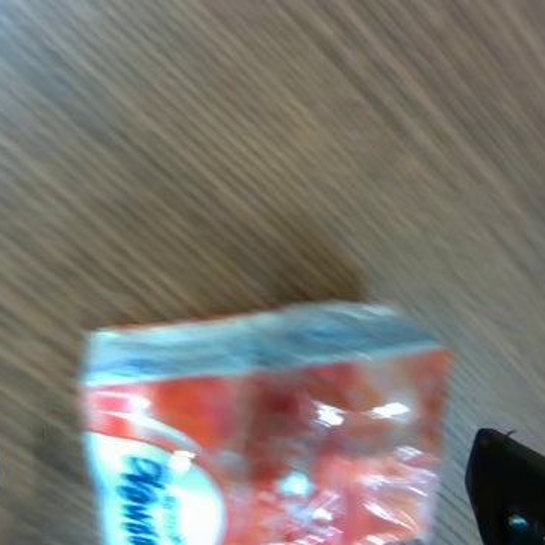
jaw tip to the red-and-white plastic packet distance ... 1.0 centimeters
